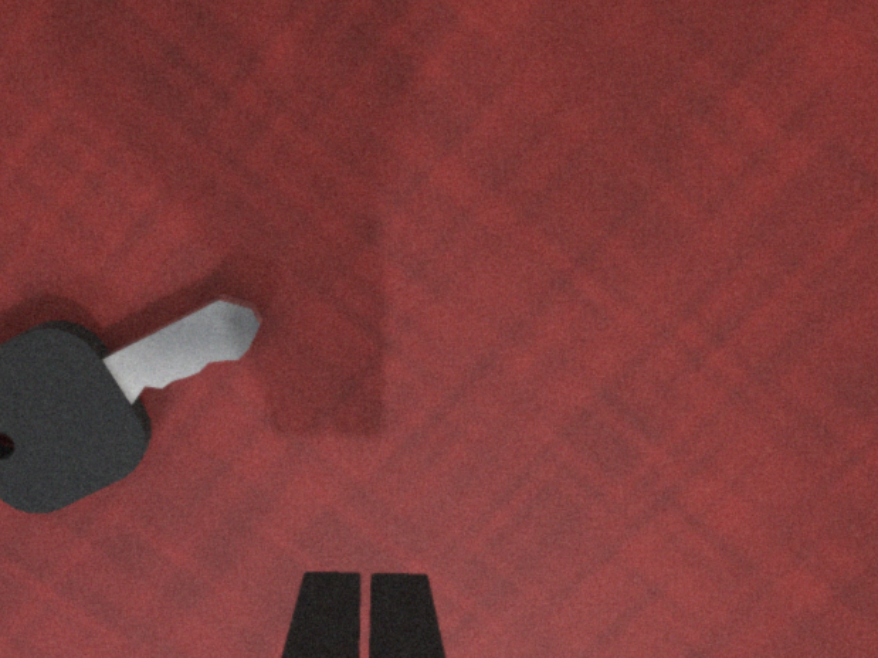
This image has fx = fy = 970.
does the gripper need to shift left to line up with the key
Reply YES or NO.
YES
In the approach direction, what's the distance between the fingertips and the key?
2 centimetres
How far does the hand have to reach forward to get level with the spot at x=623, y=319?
3 centimetres
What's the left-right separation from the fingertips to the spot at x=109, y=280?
3 centimetres to the left
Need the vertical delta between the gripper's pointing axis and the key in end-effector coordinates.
2 centimetres up
